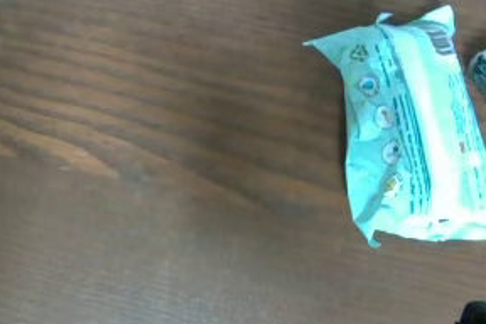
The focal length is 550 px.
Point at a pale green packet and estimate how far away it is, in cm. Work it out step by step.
Position in the image: (424, 196)
Endpoints: (377, 20), (435, 241)
Span in pixels = sqrt((435 - 377)**2 + (241 - 20)**2) = 228 px
Real span ~ 11.0 cm
Depth = focal length * real span / span in pixels = 550 * 11.0 / 228 = 26.5 cm
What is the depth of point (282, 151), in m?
0.296
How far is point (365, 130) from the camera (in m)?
0.268
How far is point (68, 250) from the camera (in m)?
0.291
